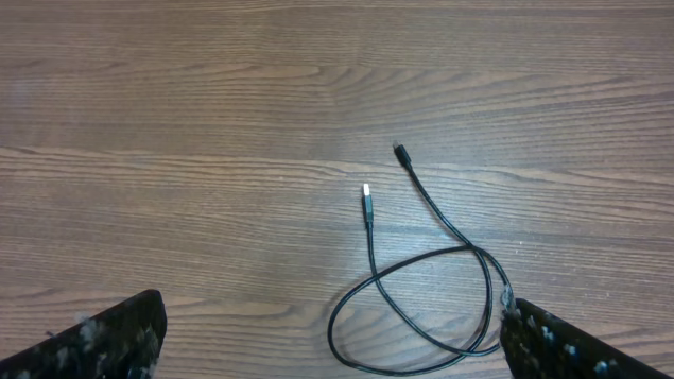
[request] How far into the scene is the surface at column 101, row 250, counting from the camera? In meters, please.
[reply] Roughly 0.392 m.
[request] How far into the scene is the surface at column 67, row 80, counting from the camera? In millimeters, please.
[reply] Roughly 446 mm.
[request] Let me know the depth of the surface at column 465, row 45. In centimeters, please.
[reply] Roughly 42.7 cm.
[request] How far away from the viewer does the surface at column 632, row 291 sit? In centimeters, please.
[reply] Roughly 35.3 cm.
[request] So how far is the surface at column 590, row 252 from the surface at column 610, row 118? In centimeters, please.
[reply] Roughly 16.0 cm.
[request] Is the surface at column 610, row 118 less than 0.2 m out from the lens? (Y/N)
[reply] N.
